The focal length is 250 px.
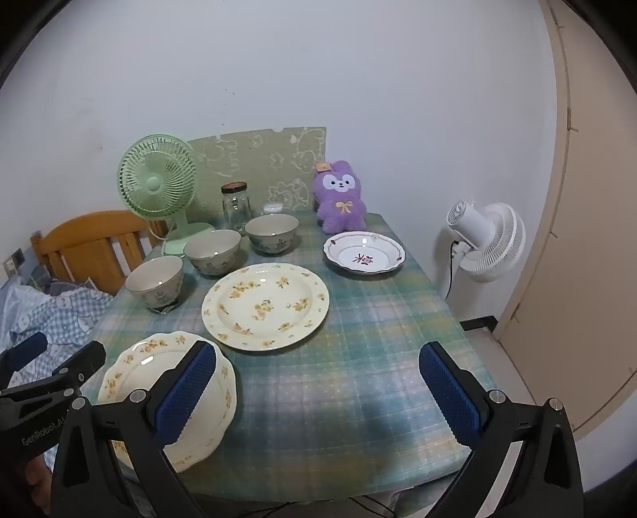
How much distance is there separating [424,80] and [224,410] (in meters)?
0.935

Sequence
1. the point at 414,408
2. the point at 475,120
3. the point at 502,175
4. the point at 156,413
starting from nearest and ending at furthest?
the point at 156,413, the point at 414,408, the point at 475,120, the point at 502,175

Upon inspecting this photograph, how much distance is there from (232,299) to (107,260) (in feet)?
2.651

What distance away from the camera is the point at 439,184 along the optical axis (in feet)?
2.452

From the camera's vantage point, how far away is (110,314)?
38.3 centimetres

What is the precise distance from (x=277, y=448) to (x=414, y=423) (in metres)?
0.162

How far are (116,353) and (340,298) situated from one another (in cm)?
42.5

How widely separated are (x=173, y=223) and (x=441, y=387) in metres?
0.887

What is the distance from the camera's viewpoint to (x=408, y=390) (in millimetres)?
277

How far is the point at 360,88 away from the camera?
56.1cm

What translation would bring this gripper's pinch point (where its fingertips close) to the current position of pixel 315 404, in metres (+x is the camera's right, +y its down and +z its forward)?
(-0.003, 0.123, 0.140)

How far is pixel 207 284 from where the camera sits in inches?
18.72

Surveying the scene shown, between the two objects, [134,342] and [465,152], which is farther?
[465,152]

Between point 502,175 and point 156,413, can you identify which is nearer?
point 156,413

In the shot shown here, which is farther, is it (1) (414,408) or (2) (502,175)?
(2) (502,175)

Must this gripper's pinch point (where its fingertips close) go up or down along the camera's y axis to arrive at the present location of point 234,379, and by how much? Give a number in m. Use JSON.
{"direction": "down", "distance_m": 0.089}

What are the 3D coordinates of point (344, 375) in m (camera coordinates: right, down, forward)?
(0.037, 0.136, 0.304)

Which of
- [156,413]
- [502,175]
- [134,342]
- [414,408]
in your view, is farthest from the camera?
[502,175]

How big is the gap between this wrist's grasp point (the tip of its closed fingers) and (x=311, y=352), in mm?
222

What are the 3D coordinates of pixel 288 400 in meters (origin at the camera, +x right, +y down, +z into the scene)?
(-0.034, 0.157, 0.275)

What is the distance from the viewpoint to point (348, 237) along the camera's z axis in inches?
22.70

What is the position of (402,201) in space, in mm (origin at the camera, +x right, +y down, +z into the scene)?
(292, -243, 778)

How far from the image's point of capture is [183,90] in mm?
501

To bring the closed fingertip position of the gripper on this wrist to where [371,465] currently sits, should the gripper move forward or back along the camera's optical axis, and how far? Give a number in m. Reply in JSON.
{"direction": "forward", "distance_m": 0.070}

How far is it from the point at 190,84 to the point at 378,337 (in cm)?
82.0

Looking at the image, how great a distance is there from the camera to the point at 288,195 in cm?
74.2

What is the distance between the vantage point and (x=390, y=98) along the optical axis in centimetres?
58.1
